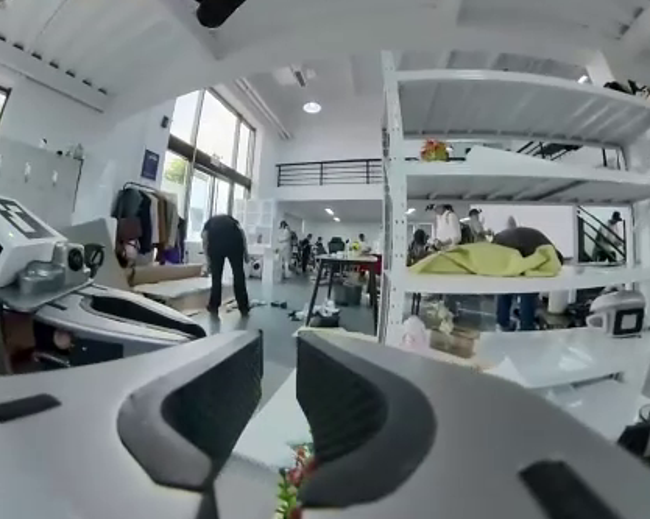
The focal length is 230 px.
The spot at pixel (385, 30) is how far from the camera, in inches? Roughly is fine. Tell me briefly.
From the viewpoint of this photo, the spot at pixel (385, 30) is 51in away.

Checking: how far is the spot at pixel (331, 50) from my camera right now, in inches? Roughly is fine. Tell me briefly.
In this image, the depth of the spot at pixel (331, 50) is roughly 61in.

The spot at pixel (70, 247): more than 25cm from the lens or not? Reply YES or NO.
NO

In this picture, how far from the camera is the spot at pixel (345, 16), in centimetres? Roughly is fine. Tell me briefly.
The z-distance from the camera to the spot at pixel (345, 16) is 121cm.

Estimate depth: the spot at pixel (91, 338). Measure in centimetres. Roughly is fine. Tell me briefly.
The spot at pixel (91, 338) lies at roughly 9cm from the camera.

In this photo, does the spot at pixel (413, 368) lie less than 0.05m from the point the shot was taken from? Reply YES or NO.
NO

